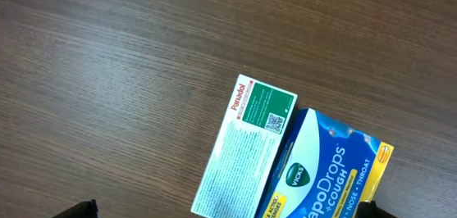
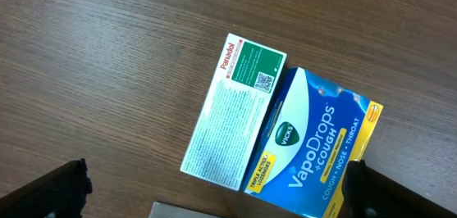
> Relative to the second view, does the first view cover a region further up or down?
up
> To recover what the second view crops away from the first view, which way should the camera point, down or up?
up
